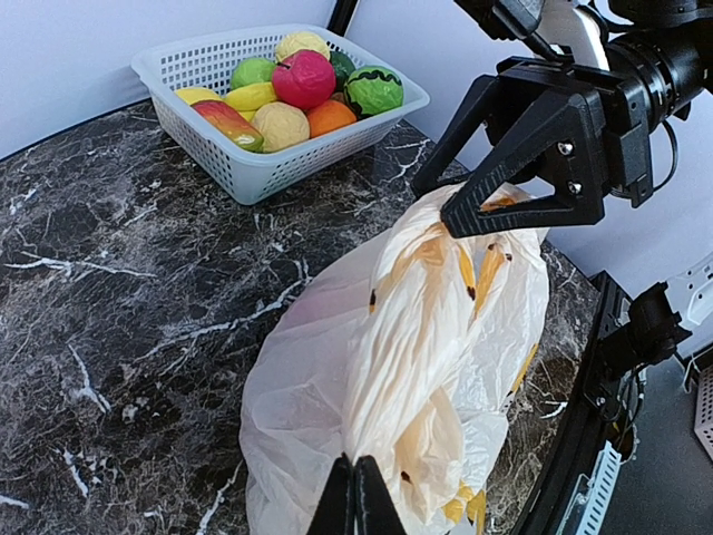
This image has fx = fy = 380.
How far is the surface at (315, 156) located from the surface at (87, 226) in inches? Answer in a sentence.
The distance is about 10.3in.
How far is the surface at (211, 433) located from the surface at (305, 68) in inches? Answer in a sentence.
The distance is about 15.3in.
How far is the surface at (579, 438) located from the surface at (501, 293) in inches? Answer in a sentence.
The distance is about 13.2in.
